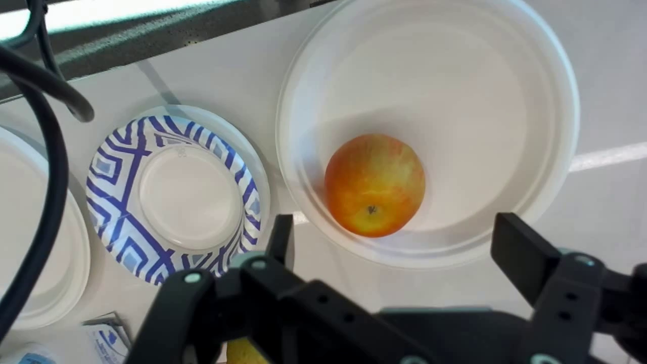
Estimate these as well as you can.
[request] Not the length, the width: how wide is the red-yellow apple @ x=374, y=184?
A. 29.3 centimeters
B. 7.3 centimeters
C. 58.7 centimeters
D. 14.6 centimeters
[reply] B.
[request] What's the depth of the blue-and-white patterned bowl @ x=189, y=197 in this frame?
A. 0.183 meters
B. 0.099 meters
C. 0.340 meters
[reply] C.
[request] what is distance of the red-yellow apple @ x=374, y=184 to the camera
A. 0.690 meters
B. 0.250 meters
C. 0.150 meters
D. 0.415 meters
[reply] B.
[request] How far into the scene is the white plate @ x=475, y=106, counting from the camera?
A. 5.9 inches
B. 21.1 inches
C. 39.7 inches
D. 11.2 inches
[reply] D.
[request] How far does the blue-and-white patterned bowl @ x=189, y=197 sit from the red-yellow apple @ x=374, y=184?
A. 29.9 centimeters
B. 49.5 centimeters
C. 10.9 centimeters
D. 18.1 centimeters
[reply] D.
